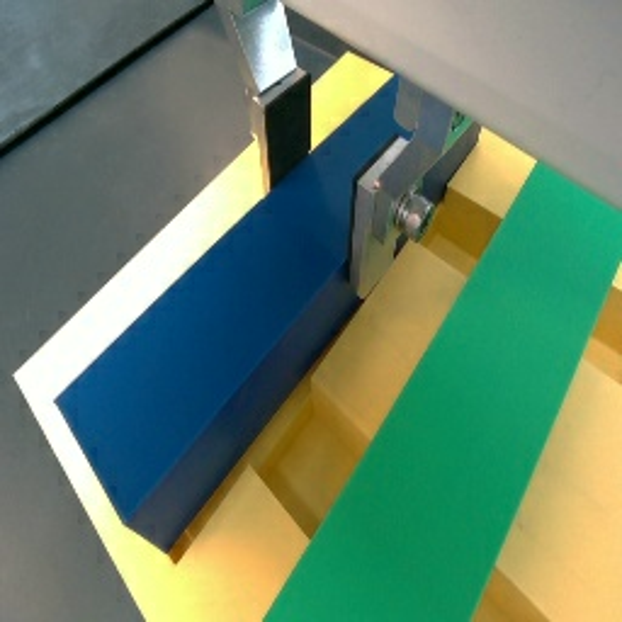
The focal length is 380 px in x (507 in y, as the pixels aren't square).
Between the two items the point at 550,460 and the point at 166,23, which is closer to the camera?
the point at 550,460

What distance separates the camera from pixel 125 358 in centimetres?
12.7

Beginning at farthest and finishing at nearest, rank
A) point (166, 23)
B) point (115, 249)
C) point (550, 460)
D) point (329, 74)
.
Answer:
point (166, 23) > point (115, 249) > point (329, 74) > point (550, 460)

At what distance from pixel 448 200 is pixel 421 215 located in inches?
3.11

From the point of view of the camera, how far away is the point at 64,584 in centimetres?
17.2

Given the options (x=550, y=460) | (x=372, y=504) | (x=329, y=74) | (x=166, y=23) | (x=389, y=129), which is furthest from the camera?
(x=166, y=23)

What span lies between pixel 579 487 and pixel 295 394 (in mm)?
99

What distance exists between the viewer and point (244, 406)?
0.435 ft

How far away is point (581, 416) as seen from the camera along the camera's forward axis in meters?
0.131

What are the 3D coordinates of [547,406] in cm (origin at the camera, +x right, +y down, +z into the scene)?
(6.9, 2.1, 10.7)

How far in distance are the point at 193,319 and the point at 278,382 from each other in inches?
1.45

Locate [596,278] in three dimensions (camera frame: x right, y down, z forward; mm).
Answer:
(96, -8, 124)

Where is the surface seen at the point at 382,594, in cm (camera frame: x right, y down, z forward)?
(1.9, 5.1, 9.0)

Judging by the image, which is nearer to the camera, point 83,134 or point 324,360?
point 324,360

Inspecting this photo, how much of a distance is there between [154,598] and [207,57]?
34.8cm

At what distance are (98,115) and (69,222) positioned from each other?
0.325 feet

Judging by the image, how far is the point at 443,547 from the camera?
93 mm

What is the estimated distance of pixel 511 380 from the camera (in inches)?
4.37

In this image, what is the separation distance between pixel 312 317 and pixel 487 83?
0.092 metres

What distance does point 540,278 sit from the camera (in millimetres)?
126

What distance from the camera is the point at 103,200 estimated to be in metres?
0.284

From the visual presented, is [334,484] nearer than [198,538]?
No

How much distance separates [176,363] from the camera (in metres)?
0.127
